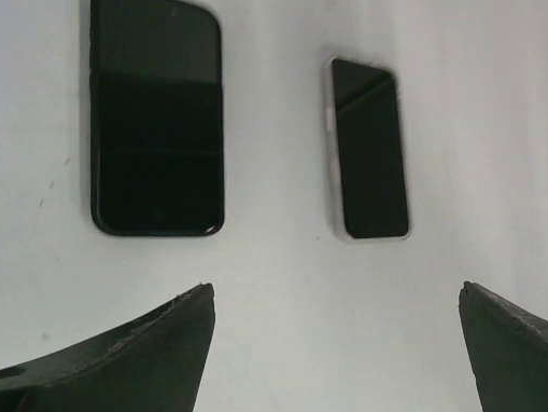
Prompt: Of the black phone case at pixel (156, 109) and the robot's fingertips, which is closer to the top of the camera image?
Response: the black phone case at pixel (156, 109)

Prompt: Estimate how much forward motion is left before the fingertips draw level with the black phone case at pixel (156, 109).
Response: 0.141m

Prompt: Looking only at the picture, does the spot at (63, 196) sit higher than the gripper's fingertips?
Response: yes

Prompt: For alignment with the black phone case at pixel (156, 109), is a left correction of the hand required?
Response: yes

